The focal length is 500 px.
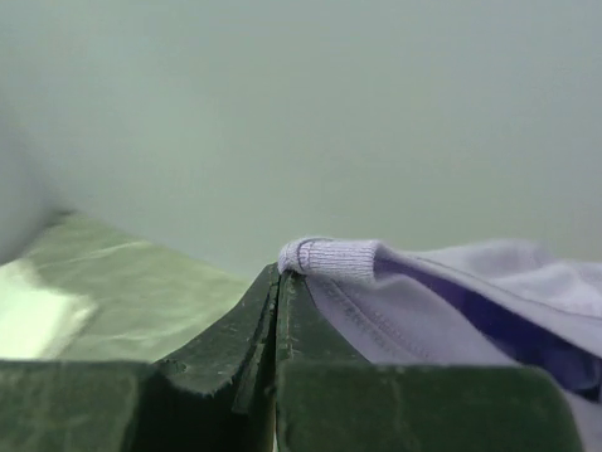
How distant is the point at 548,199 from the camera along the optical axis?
1.379ft

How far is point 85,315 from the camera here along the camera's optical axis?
2.464ft

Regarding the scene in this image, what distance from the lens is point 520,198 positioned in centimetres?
43.3

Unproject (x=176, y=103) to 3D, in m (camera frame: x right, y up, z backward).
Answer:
(-0.143, 0.141, -0.565)

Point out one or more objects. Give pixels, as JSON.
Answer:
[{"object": "collar", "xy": [330, 254]}]

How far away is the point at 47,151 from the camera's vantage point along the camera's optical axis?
818 mm

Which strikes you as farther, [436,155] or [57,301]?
[57,301]

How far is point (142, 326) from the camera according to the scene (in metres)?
0.74

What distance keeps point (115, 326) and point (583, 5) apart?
2.291 feet

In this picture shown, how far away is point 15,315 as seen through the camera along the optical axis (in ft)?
2.45

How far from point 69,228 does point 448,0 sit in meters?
0.79

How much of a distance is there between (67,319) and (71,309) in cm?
1.5

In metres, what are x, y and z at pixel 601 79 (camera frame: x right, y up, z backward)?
(0.204, 0.099, -0.332)

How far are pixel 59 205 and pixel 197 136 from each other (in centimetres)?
50.5

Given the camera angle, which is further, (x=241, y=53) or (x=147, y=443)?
(x=241, y=53)

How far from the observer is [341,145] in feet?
1.60

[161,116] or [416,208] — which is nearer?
[416,208]

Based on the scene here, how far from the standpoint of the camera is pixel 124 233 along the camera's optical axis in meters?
0.87
